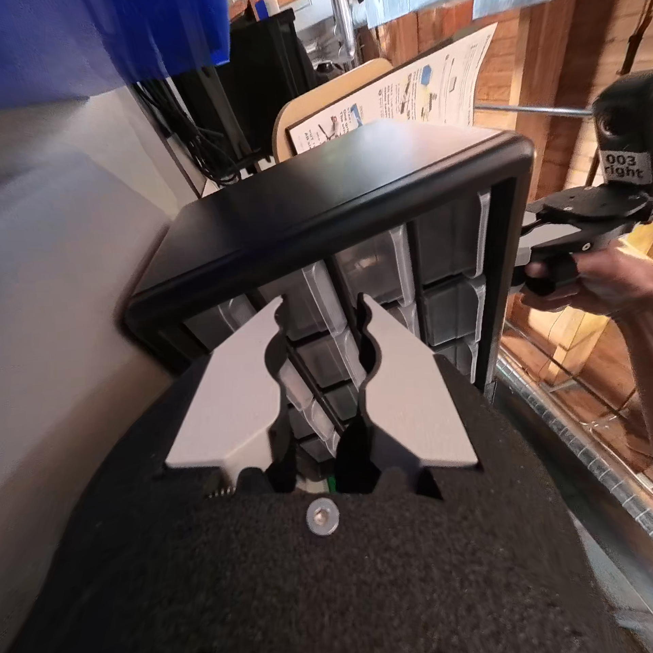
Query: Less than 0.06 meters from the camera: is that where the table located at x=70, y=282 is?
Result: No
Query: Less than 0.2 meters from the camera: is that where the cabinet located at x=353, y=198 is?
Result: Yes
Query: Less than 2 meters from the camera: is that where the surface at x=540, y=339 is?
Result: No
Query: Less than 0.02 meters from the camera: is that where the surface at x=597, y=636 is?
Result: No
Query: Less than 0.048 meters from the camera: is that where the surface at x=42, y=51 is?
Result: No
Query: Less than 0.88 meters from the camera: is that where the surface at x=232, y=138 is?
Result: No
